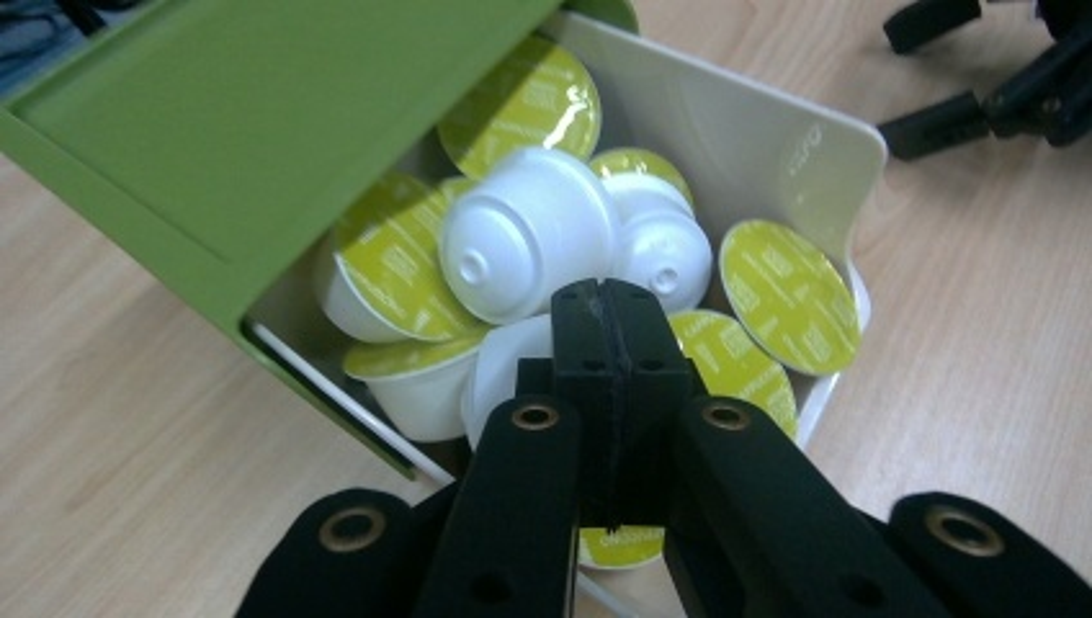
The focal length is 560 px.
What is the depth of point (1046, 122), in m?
0.222
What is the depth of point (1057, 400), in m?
0.219
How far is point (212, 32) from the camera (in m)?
0.176
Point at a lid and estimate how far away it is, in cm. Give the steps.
Location: (789, 297)
Opposite edges: (741, 225), (836, 368)
Size in the image = √((836 − 741)² + (368 − 225)²) = 172 px
True size ≈ 5.2 cm
Distance = focal length × true size ÷ size in the image = 560 × 5.2 ÷ 172 = 16.9 cm
